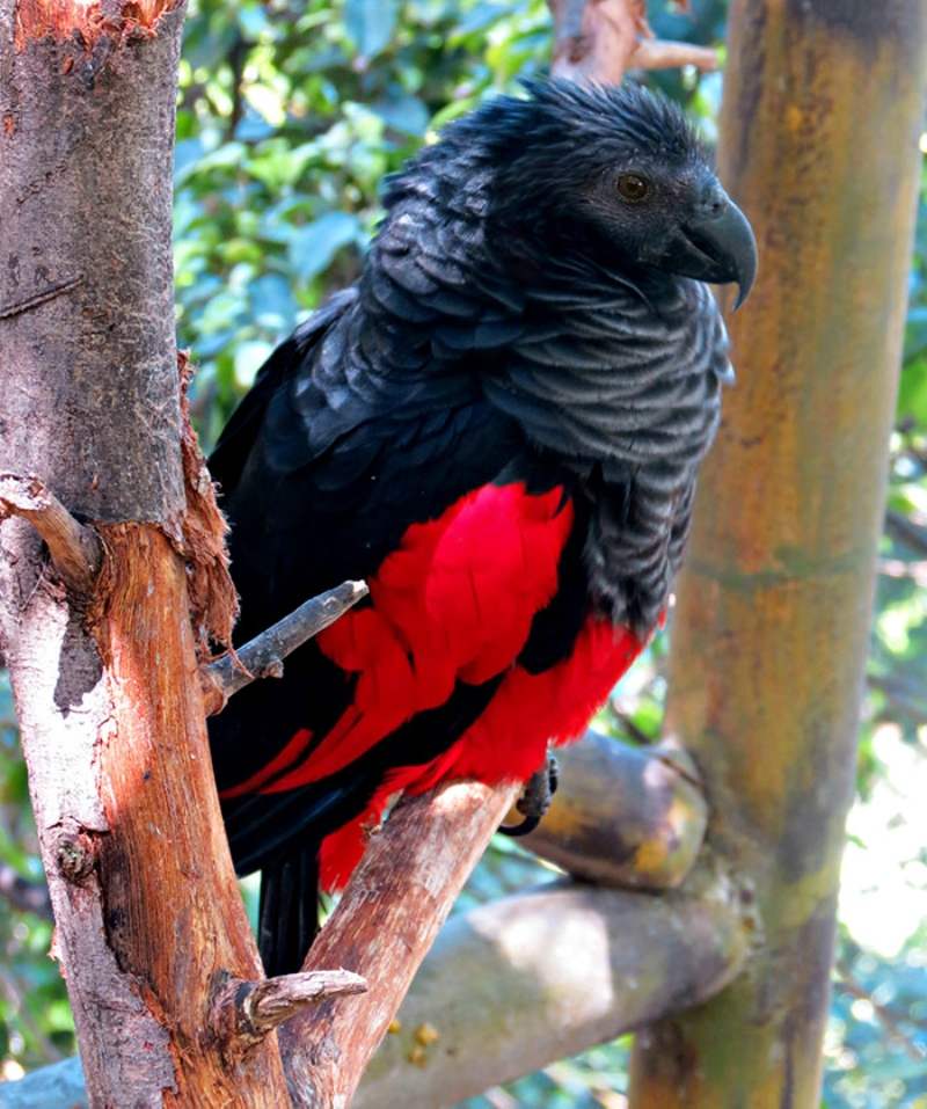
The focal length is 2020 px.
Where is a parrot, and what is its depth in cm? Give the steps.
Pixel: (474, 474)
Edges: (265, 968), (641, 92)
Size in the image = sqrt((641 - 265)^2 + (968 - 92)^2) = 953 px
Actual size ≈ 38.0 cm
Distance = focal length * actual size / size in the image = 2020 * 38.0 / 953 = 80.5 cm
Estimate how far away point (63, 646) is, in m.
0.569
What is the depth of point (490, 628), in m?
0.798
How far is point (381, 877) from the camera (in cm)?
74.0
